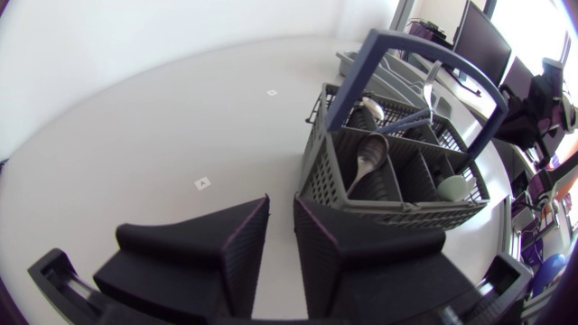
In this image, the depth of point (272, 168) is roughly 28 centimeters.
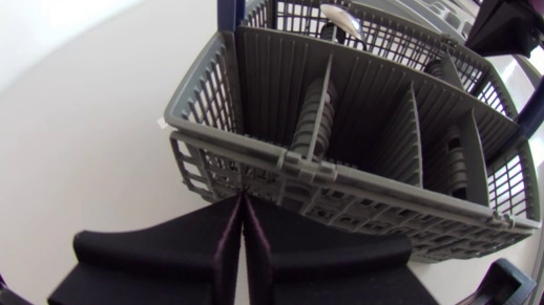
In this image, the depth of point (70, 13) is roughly 30 centimeters.
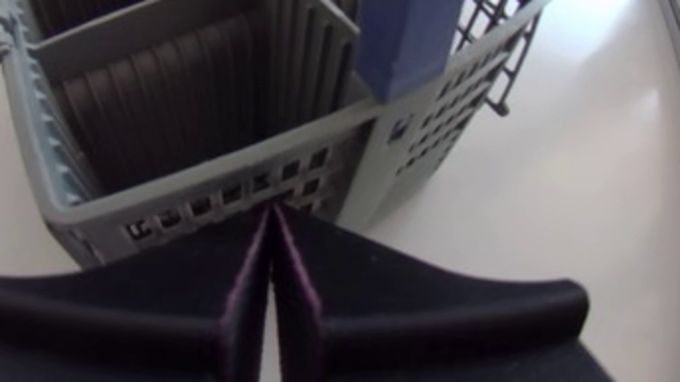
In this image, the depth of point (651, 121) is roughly 27 centimeters.
